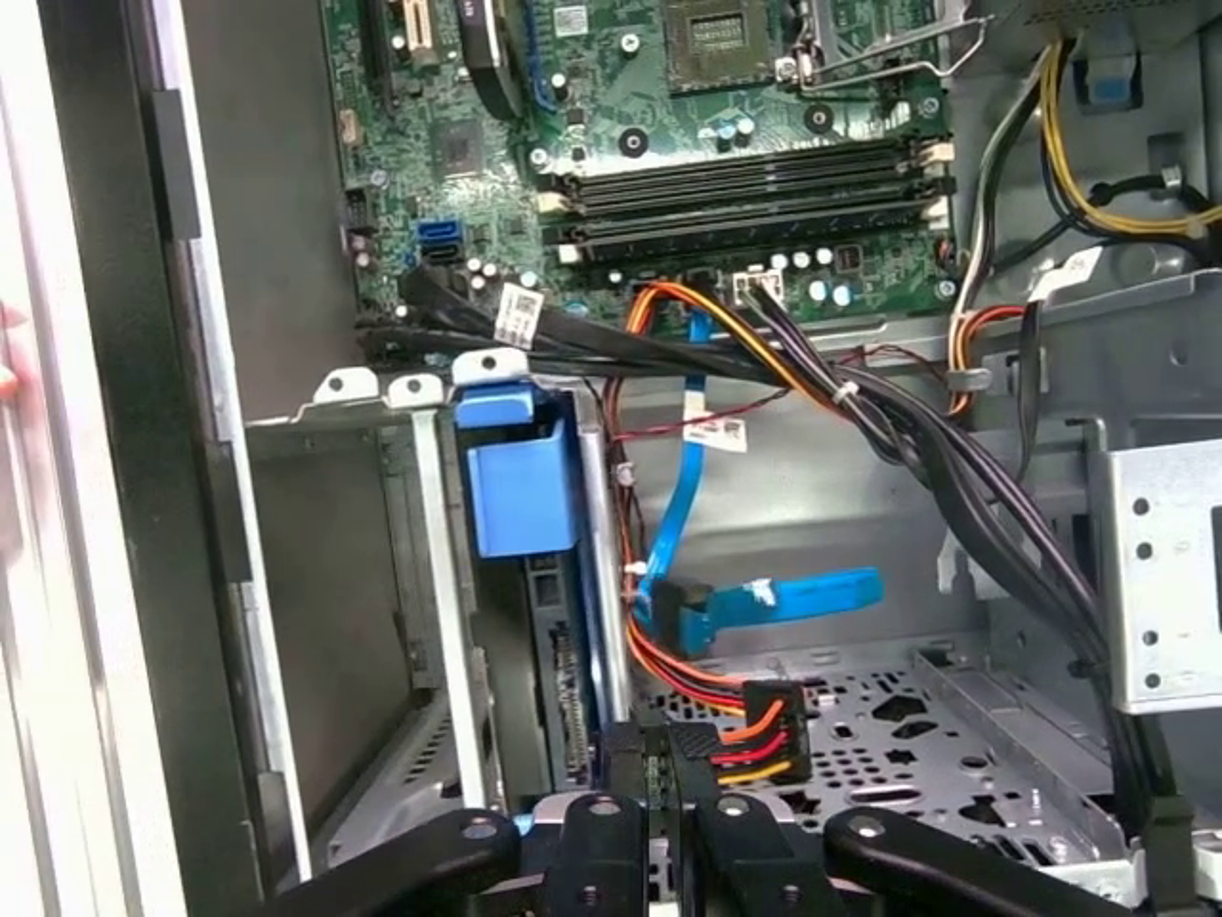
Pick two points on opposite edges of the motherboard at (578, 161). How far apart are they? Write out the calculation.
Actual size ≈ 24.1 cm
Edges: (342, 161), (949, 161)
Apparent size = 949 - 342 = 607 px
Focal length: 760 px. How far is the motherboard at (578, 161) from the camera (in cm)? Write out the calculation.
Depth = focal length × actual size / apparent size = 760 × 24.1 / 607 = 30.2 cm
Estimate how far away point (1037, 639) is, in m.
0.281
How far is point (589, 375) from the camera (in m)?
0.256
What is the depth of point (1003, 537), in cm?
20.8
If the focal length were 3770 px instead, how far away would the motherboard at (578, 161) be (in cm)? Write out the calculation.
Depth = focal length × actual size / apparent size = 3770 × 24.1 / 607 = 149.7 cm
